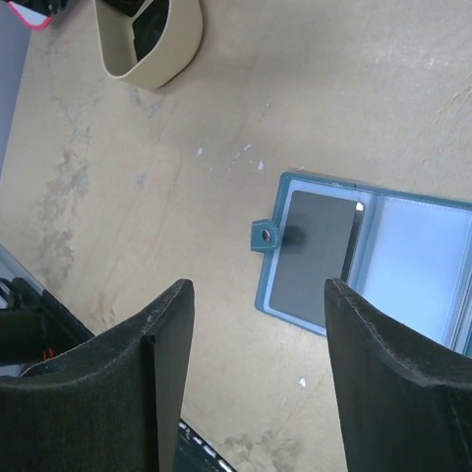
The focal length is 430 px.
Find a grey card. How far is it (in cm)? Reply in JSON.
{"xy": [317, 258], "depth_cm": 29.0}
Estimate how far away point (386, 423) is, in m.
0.076
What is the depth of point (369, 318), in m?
0.104
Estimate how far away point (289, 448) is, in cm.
30.5
